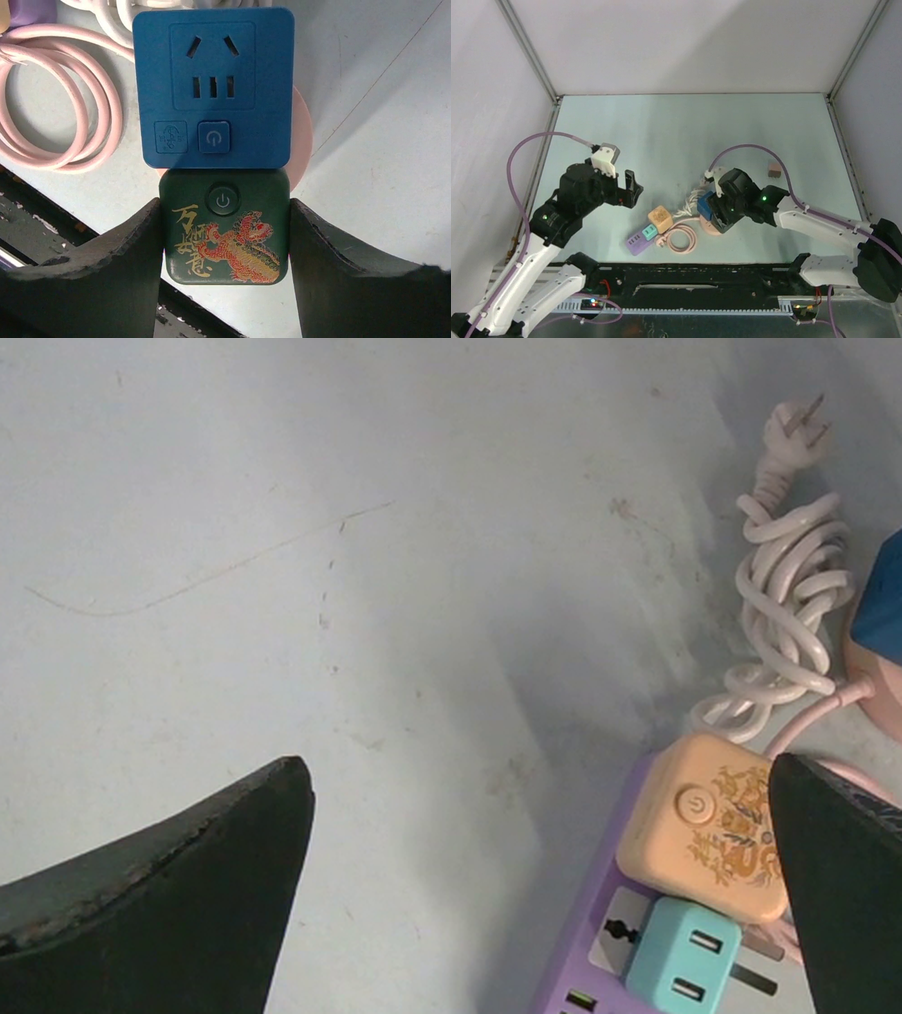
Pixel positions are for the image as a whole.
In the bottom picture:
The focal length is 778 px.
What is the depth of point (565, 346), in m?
0.408
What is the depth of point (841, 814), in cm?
11.2
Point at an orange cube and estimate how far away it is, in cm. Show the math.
Pixel: (709, 829)
Edges: (693, 899), (750, 752)
Size in the image = sqrt((750 - 693)^2 + (899 - 752)^2) = 158 px
Physical size ≈ 5.6 cm
Depth = focal length * physical size / size in the image = 778 * 5.6 / 158 = 27.6 cm
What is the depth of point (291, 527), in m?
0.365
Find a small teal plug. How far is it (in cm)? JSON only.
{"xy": [689, 960], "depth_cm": 27.9}
